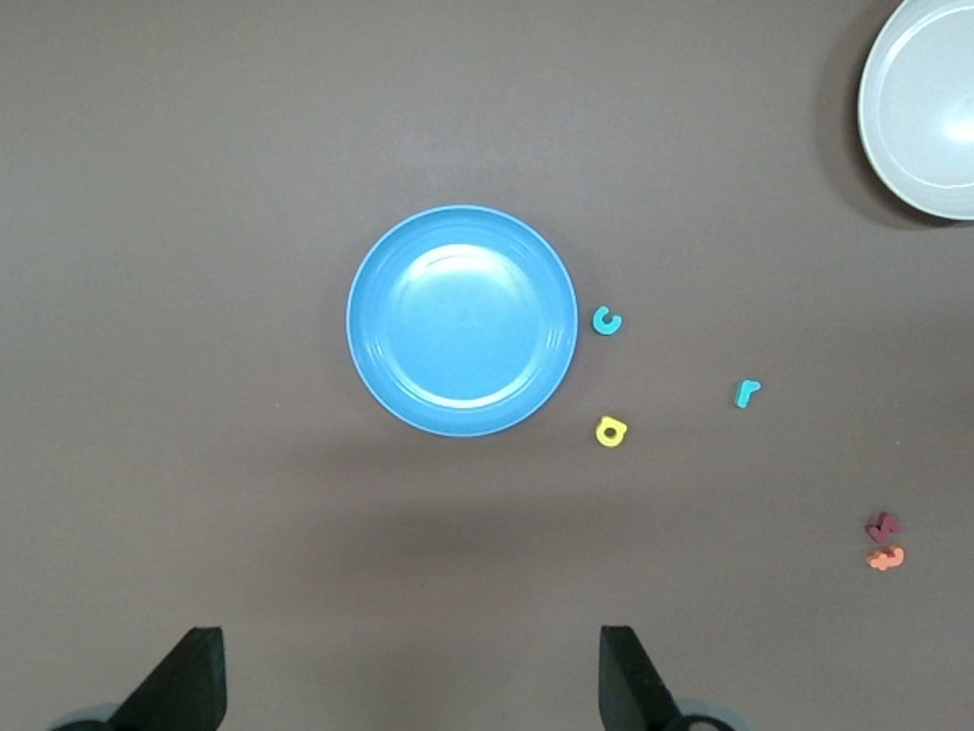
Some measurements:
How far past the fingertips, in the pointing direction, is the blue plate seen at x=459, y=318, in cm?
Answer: That'd be 41.1 centimetres.
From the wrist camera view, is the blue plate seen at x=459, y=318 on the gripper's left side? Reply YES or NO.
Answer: NO
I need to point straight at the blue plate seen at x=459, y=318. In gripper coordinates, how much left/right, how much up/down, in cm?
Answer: Move the gripper 1.4 centimetres to the right and 9.9 centimetres up.
